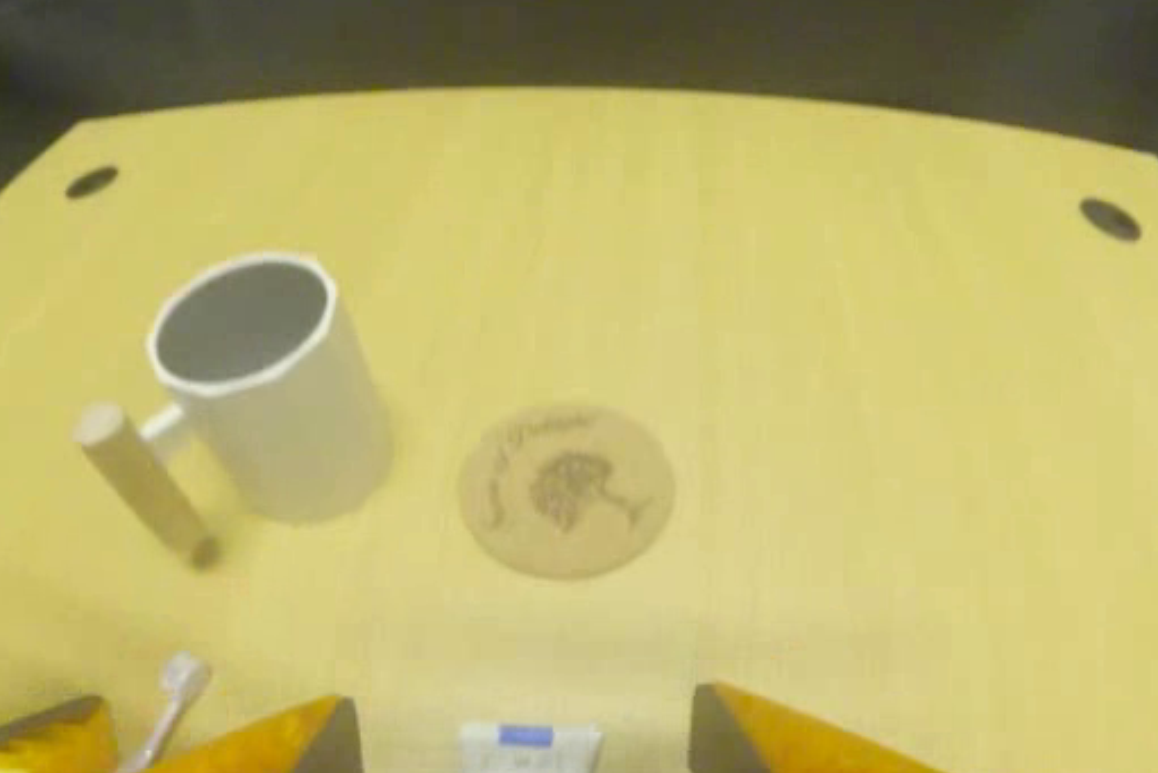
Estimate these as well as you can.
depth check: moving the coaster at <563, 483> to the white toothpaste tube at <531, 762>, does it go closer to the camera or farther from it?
Closer

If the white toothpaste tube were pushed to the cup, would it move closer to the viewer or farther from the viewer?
Farther

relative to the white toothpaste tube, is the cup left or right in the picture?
Left

